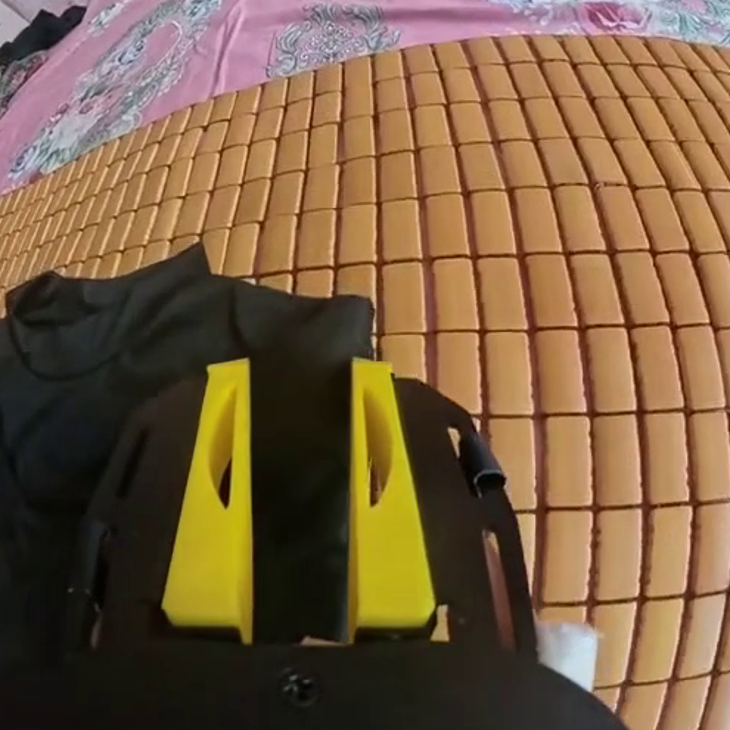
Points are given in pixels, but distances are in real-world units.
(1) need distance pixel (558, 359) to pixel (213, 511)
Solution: Approximately 15.4 centimetres.
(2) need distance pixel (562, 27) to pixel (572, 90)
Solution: Approximately 8.5 centimetres.
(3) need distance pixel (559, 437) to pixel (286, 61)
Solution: Approximately 35.4 centimetres.
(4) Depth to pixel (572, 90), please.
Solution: Approximately 21.0 centimetres.
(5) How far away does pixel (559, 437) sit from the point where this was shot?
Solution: Approximately 16.3 centimetres.
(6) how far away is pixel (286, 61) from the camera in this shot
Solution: Approximately 30.0 centimetres.
